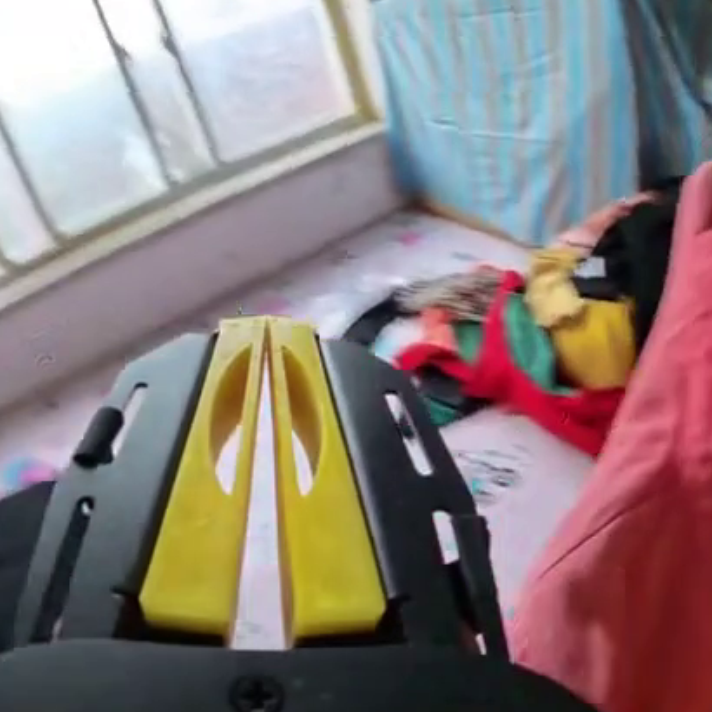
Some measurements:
1. How much extra distance from the camera does the spot at (601, 99) have compared with the spot at (587, 348), in feet?
0.5 ft.
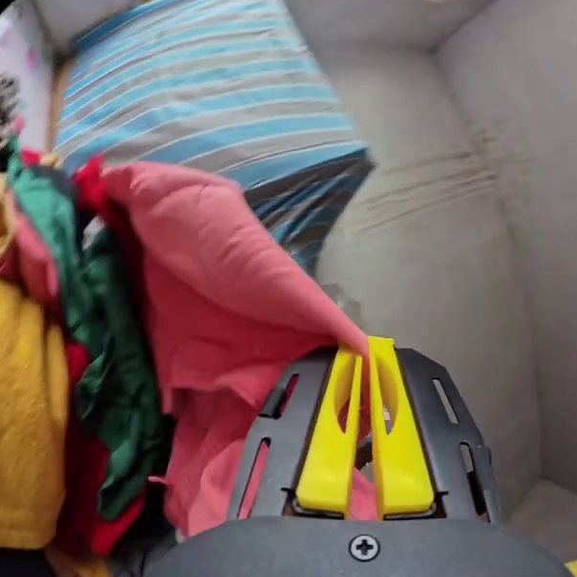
2. How much extra distance from the camera does the spot at (510, 422) have compared with the spot at (568, 174), in feet?
1.9 ft.
